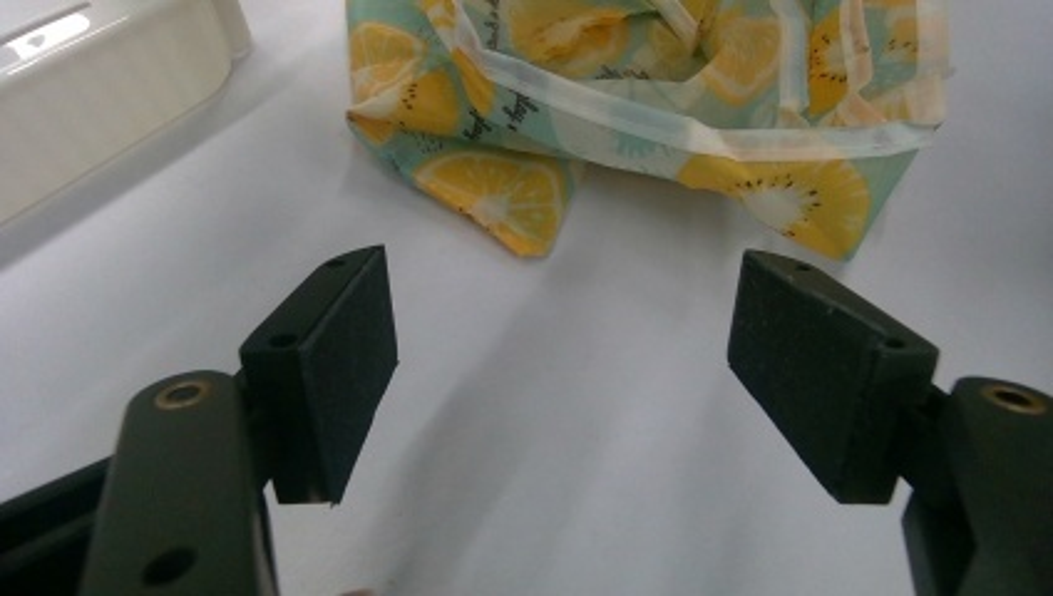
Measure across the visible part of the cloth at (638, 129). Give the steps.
True size ≈ 15.4 cm
Edges: (353, 129), (935, 129)
Apparent size = 935 − 353 = 582 px
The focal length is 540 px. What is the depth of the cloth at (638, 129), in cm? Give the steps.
Distance from the camera = focal length × true size ÷ apparent size = 540 × 15.4 ÷ 582 = 14.3 cm
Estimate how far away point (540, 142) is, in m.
0.15
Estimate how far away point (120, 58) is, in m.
0.15
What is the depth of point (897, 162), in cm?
12.3
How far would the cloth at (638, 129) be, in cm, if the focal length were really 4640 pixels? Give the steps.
Distance from the camera = focal length × true size ÷ apparent size = 4640 × 15.4 ÷ 582 = 122.8 cm
